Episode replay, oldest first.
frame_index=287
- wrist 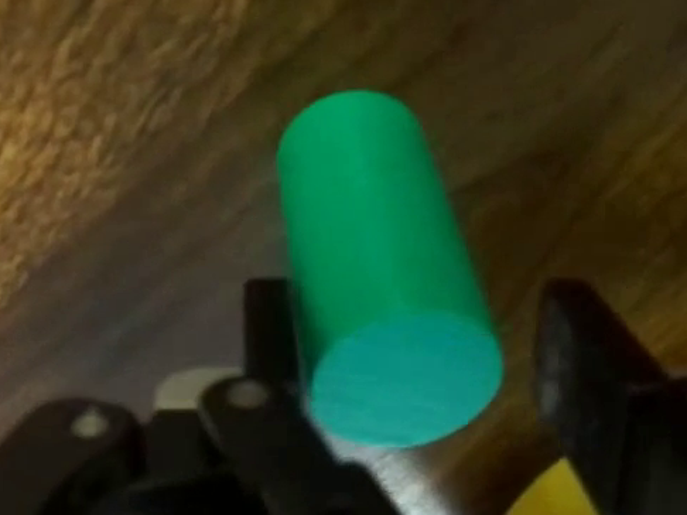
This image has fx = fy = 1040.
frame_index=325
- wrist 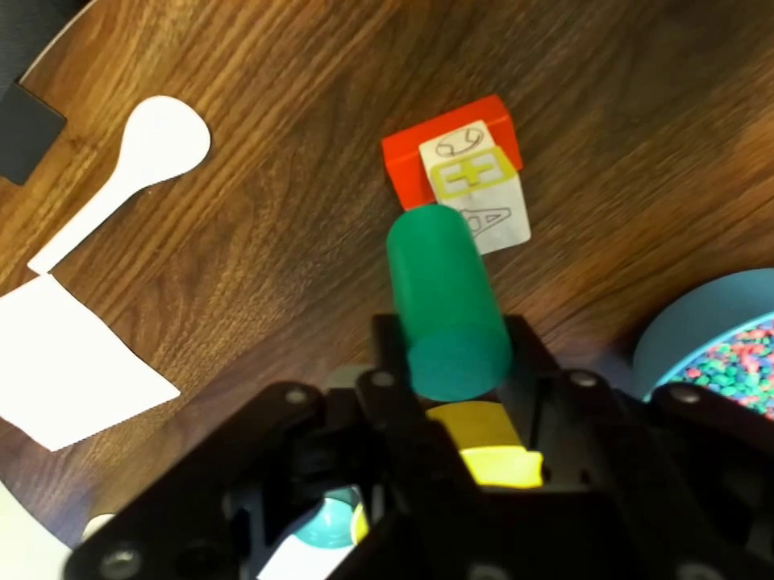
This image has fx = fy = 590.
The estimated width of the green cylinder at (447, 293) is 1.1 inches.
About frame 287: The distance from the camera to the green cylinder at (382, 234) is 6.0 inches.
